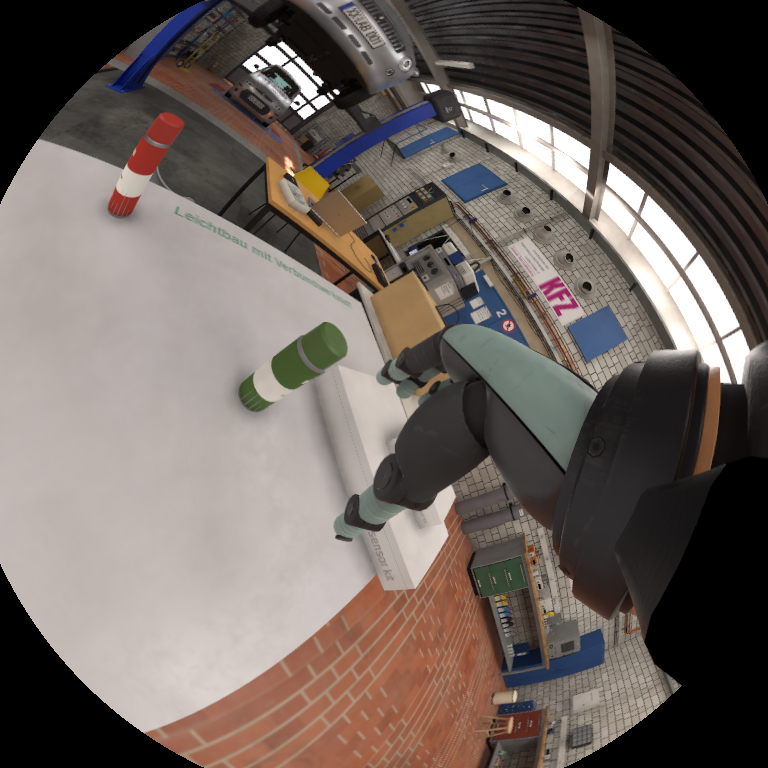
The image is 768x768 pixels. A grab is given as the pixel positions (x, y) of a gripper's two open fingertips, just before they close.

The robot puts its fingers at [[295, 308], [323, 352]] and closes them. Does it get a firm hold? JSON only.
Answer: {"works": false, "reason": "finger_hits_object"}

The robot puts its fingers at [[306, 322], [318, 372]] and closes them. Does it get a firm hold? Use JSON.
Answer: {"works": true}

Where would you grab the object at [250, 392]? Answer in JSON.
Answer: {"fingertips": [[304, 326], [334, 371]]}

